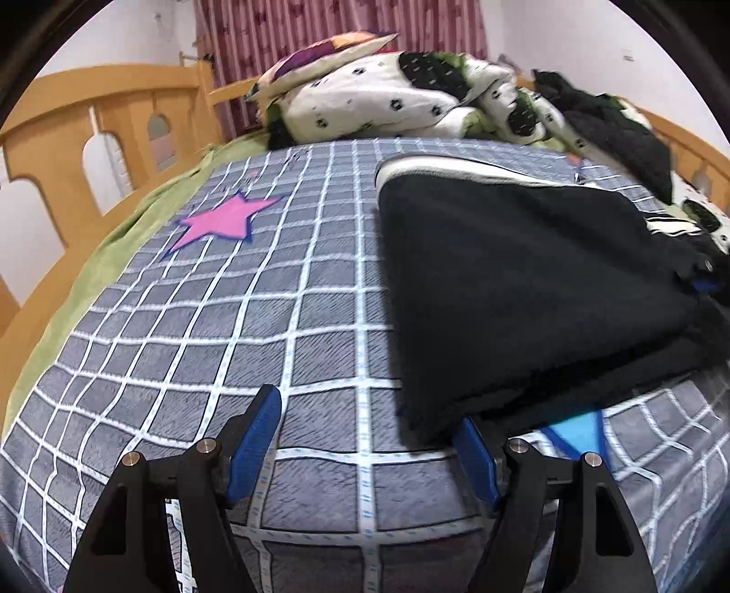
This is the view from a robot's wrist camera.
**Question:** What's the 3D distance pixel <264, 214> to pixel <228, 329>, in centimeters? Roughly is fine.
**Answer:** distance from pixel <264, 214> to pixel <228, 329> is roughly 19 cm

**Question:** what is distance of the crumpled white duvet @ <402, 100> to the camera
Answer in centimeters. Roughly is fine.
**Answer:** By my estimate, the crumpled white duvet @ <402, 100> is 44 cm from the camera.

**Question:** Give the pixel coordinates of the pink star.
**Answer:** <224, 219>

